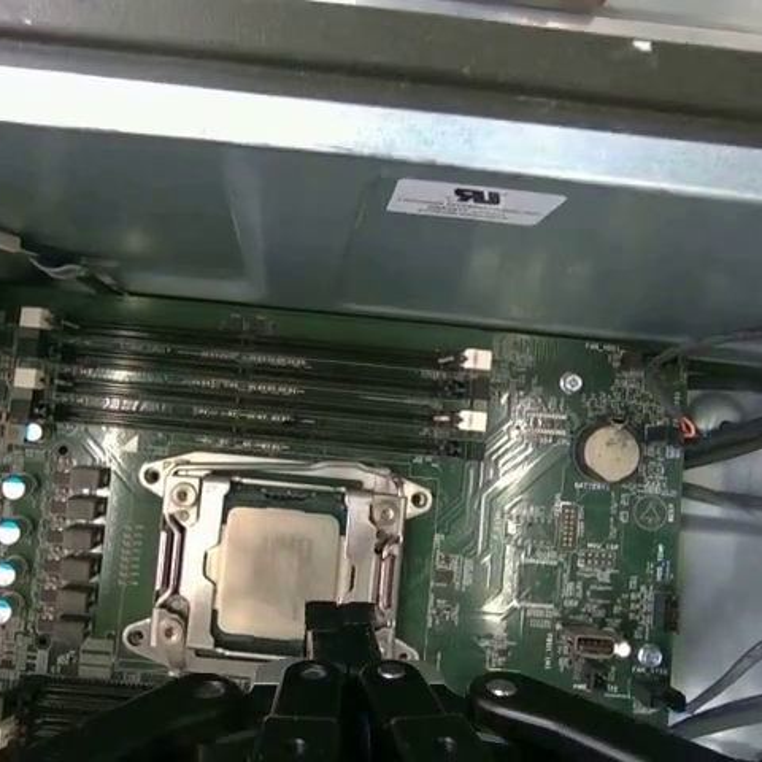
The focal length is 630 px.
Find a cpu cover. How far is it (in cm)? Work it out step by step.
Position in the image: (183, 538)
Edge pixels: (157, 560), (398, 580)
Span in the image = sqrt((398 - 157)^2 + (580 - 560)^2) = 242 px
True span: about 8.2 cm
Depth = focal length * true span / span in the image = 630 * 8.2 / 242 = 21.3 cm
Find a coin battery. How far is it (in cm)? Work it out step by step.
Position in the image: (608, 451)
Edge pixels: (583, 427), (632, 475)
Span in the image = sqrt((632 - 583)^2 + (475 - 427)^2) = 69 px
True span: about 2.3 cm
Depth = focal length * true span / span in the image = 630 * 2.3 / 69 = 21.0 cm
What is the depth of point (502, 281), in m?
0.170
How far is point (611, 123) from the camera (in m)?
0.078
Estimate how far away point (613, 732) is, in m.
0.096
